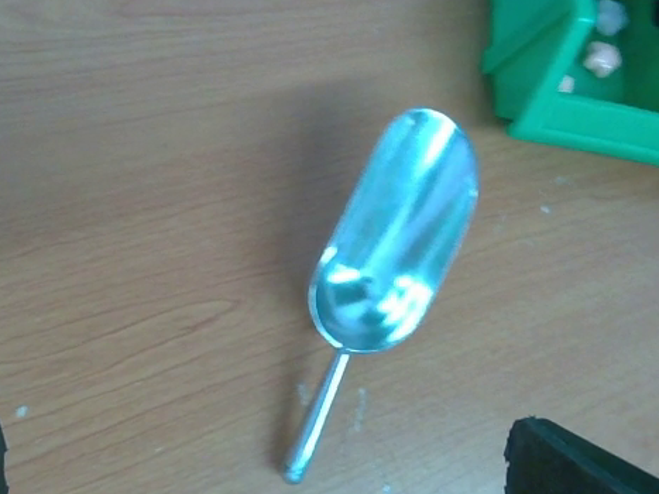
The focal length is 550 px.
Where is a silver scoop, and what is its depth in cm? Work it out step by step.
Pixel: (404, 223)
Endpoints: (285, 462), (454, 123)
Apparent span = √((454 − 285)² + (462 − 123)²) = 379 px
True span ≈ 17.2 cm
Distance from the camera = focal length × true span / apparent span = 550 × 17.2 / 379 = 25.0 cm
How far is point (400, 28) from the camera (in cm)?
33.3
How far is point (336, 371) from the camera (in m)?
0.257
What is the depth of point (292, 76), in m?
0.307
